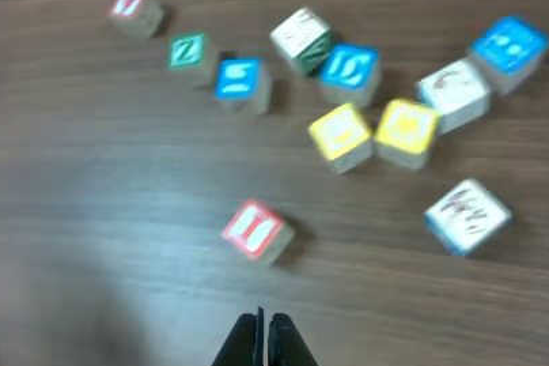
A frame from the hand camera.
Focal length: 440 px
**Depth estimate for the red-lettered cube, please. Give it in mm.**
278 mm.

**From this photo, how wide is the red-lettered cube in mm?**
39 mm.

